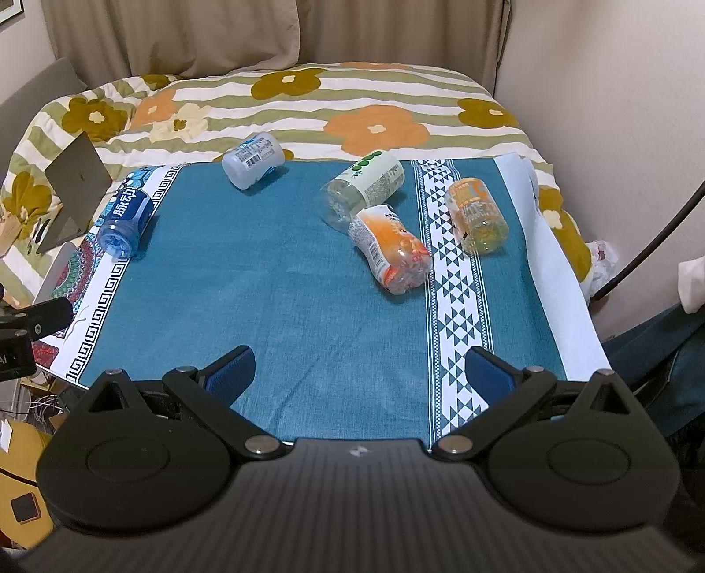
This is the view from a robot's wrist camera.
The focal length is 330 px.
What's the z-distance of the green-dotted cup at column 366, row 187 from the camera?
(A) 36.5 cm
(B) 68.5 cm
A
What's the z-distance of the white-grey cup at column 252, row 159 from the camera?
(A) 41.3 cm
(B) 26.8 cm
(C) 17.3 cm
A
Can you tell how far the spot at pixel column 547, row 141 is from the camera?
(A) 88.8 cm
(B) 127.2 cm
A
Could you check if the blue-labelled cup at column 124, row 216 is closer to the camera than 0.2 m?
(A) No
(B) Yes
A
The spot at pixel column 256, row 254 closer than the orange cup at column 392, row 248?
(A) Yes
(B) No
B
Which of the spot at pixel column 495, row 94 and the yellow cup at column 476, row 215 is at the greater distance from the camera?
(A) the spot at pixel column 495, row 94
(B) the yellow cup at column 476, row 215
A
